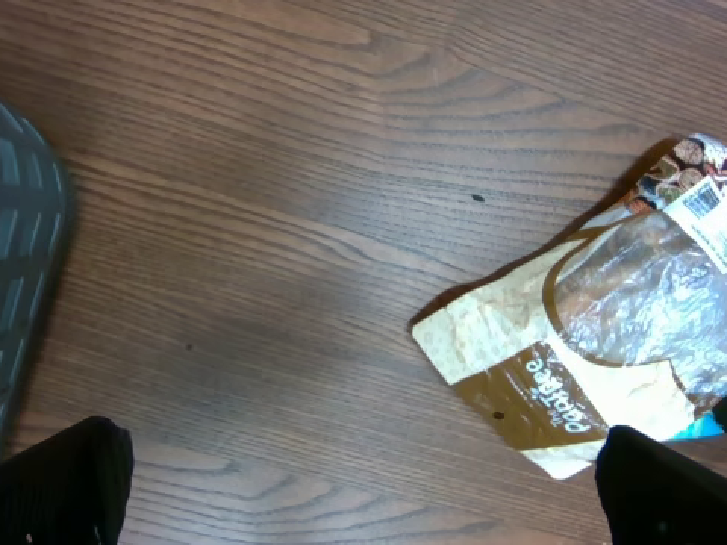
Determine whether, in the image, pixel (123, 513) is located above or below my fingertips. below
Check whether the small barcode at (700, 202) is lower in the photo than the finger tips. no
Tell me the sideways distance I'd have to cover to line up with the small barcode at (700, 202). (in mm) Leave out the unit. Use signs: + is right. +200
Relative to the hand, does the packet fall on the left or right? right
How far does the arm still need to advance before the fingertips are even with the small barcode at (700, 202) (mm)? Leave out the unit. 206
